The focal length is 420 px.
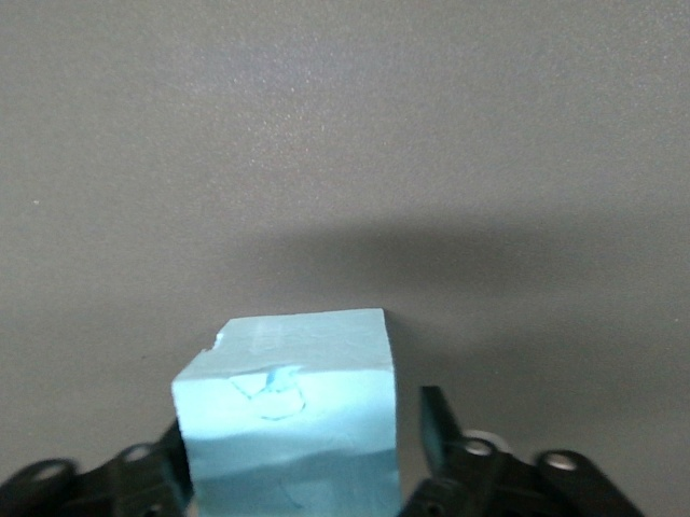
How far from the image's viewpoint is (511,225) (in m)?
0.159

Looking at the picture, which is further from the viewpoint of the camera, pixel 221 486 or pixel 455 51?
pixel 455 51

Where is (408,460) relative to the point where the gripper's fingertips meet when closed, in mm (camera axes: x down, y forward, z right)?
(22, 13, 36)

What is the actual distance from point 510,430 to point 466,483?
0.304 ft

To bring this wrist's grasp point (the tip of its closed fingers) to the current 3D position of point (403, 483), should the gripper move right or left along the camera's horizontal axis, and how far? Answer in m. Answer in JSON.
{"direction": "right", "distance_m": 0.034}

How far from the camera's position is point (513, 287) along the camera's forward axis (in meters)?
0.163

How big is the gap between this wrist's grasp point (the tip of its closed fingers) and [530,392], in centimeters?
8.6

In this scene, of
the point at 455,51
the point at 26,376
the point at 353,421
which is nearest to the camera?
the point at 353,421

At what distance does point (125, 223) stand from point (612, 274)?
19.1 cm

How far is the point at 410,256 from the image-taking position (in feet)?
0.531

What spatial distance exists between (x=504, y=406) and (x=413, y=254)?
75 mm

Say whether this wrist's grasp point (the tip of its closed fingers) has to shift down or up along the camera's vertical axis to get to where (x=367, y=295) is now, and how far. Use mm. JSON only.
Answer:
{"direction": "up", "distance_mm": 49}

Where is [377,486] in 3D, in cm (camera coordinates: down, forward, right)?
(6.1, 11.4, 0.8)

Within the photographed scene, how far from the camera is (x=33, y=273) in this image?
16.7cm

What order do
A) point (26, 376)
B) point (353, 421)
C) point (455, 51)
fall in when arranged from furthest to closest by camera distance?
point (26, 376) > point (455, 51) > point (353, 421)

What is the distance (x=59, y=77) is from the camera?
154 millimetres

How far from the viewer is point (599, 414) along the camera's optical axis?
17.1cm

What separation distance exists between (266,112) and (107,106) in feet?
0.198

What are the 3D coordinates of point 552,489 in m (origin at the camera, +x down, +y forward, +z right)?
(0.052, 0.095, 0.047)

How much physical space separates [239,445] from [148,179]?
106mm

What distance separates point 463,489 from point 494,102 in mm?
127

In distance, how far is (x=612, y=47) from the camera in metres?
0.147

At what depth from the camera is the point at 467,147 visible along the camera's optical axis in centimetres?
15.4

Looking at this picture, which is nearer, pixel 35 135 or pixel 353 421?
pixel 353 421

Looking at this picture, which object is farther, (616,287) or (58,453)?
(58,453)

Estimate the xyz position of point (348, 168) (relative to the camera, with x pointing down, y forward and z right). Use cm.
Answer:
(-3.5, 15.7, 0.0)

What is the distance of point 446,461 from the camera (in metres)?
0.106
